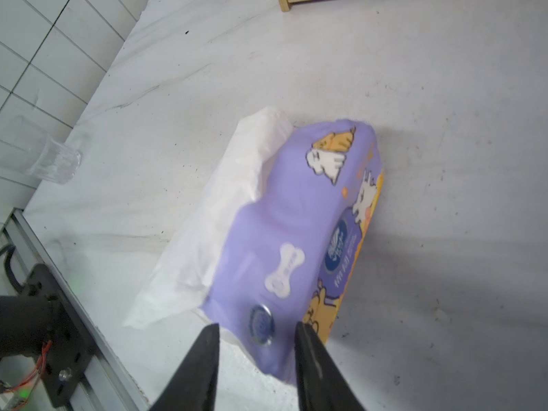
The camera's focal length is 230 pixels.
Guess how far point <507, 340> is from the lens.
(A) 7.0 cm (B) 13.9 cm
B
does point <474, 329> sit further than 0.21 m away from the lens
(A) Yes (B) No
B
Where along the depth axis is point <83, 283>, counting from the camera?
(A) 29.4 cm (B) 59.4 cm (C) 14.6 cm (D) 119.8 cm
A
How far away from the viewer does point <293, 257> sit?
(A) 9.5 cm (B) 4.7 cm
A
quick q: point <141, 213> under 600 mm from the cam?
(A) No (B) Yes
B
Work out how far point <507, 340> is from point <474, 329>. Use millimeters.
14 mm
